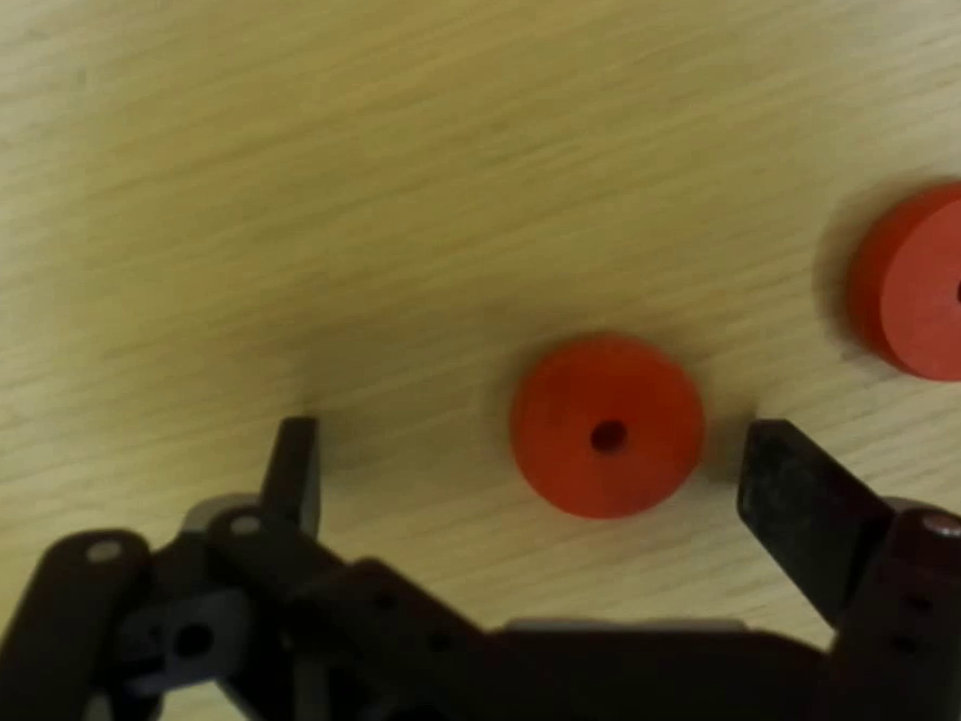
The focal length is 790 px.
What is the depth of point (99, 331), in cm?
15.5
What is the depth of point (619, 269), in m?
0.152
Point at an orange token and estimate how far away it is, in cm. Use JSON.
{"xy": [608, 420], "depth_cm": 15.2}
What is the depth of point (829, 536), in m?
0.130
